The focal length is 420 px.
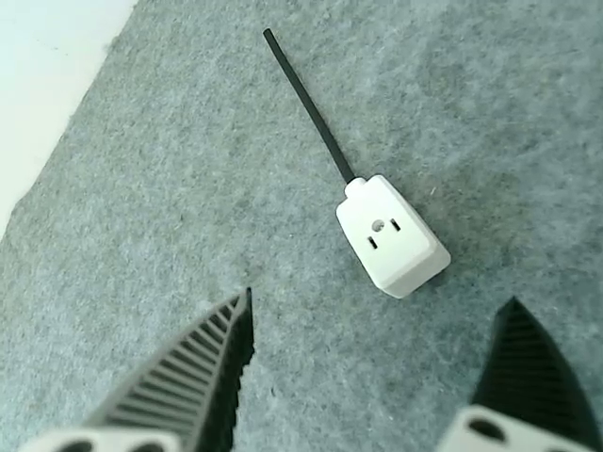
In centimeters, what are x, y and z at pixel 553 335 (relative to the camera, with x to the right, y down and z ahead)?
(9.0, 3.8, 15.1)

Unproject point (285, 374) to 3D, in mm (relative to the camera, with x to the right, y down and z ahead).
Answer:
(-7, 71, 206)

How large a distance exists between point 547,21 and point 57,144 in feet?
1.353

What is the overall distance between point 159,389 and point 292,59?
22.3cm

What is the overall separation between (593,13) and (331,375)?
0.187m

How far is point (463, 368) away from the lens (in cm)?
16.4

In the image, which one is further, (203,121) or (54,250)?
(54,250)

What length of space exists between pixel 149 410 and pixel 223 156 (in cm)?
20.9

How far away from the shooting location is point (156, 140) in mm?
320

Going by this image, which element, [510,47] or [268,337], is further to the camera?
[268,337]

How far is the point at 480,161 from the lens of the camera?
0.594 ft

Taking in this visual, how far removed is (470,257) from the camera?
0.173 m

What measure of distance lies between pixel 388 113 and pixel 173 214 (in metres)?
0.156

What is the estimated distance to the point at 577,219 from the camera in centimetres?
15.6

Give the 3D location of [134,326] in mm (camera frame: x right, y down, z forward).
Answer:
(-108, 65, 278)

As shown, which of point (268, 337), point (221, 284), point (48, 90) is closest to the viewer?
point (268, 337)

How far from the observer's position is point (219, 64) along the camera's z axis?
30.2cm

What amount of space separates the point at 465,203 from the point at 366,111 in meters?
0.073

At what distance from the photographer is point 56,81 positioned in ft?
1.310

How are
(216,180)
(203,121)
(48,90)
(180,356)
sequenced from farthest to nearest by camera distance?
1. (48,90)
2. (203,121)
3. (216,180)
4. (180,356)

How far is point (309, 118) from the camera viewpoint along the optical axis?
0.240m

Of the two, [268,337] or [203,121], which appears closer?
[268,337]

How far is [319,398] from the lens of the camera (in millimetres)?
193
